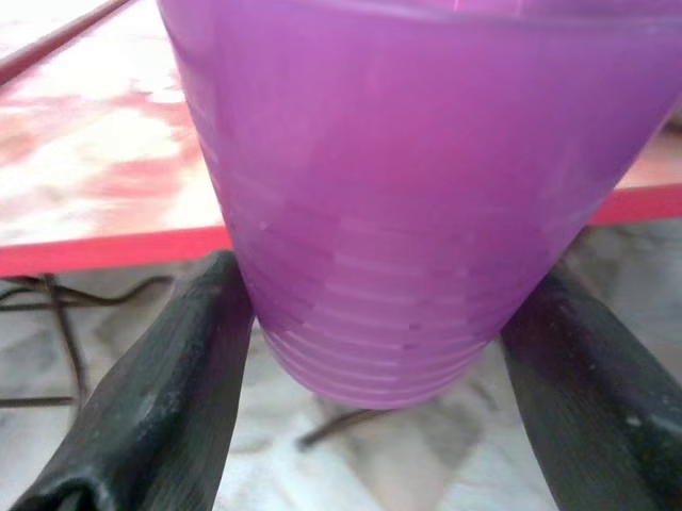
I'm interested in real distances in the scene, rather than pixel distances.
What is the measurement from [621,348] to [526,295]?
17 millimetres

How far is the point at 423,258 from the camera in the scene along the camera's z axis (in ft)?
0.19

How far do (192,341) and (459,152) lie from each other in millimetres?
46

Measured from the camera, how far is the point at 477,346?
0.276 feet

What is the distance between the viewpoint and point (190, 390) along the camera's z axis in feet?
0.20

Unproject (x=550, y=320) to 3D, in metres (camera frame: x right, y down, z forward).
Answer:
(0.035, 0.012, 0.073)

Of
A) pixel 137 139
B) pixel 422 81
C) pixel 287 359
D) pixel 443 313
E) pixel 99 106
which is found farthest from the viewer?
pixel 99 106

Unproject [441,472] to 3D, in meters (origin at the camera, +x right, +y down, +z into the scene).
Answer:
(0.174, 0.394, 0.776)

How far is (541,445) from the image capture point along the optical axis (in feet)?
0.24

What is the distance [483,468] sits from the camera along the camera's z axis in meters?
0.78

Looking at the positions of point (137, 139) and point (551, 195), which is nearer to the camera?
point (551, 195)

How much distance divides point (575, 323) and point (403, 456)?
2.694ft

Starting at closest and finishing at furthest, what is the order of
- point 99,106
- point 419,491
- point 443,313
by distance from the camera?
point 443,313 < point 99,106 < point 419,491

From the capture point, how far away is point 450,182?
53 mm

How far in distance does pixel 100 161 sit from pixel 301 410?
0.79 m

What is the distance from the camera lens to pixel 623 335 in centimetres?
6.5

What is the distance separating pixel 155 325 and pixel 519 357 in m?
0.07

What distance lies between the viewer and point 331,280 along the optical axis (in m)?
0.06

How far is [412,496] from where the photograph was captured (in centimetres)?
74.9

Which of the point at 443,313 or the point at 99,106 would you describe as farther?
the point at 99,106

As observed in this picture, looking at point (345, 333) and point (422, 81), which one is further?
point (345, 333)

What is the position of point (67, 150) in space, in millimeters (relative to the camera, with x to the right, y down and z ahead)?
(-126, -46, 199)

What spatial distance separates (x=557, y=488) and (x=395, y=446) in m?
0.82
